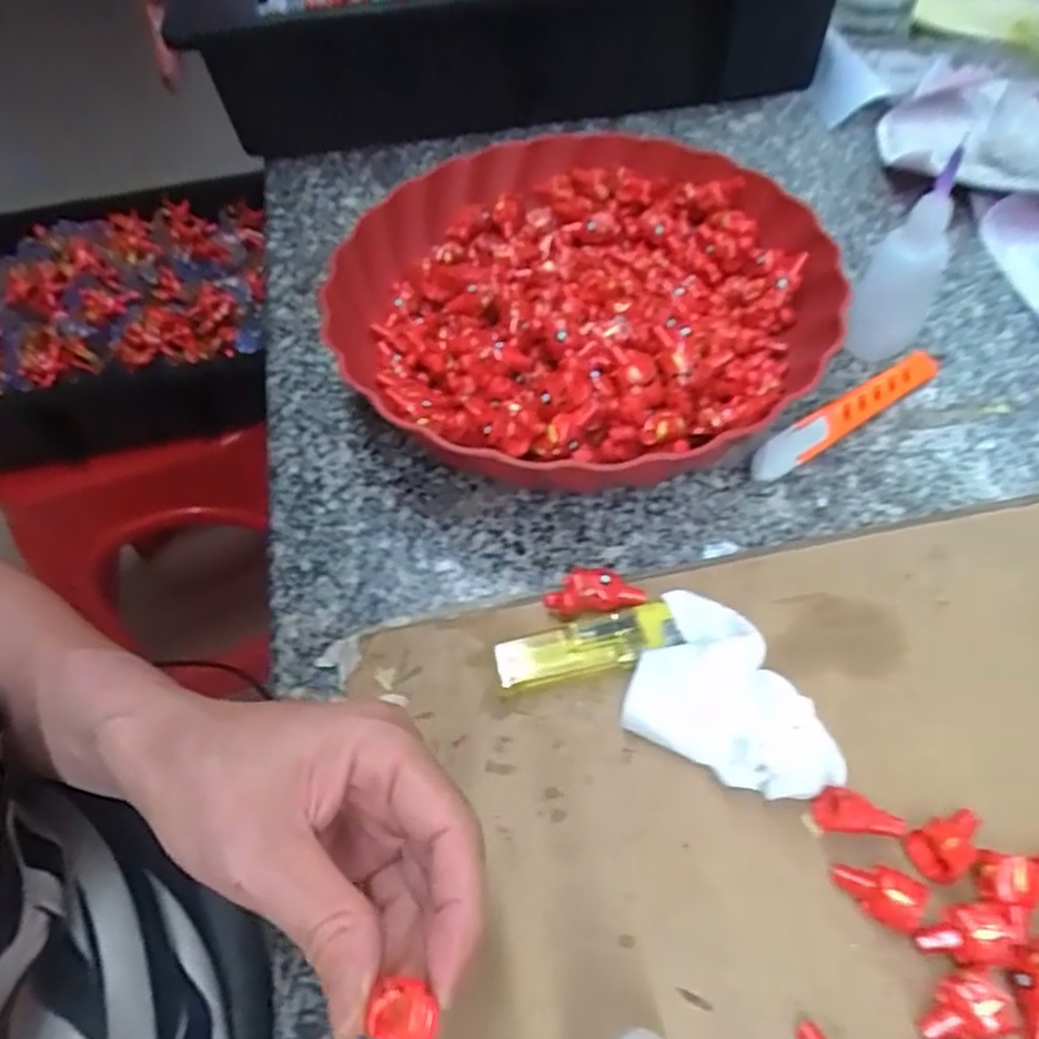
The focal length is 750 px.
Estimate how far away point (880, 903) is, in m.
0.23
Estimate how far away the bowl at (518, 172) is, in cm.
37.8
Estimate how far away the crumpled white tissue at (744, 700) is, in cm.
26.8
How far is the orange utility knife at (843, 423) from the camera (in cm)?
35.6
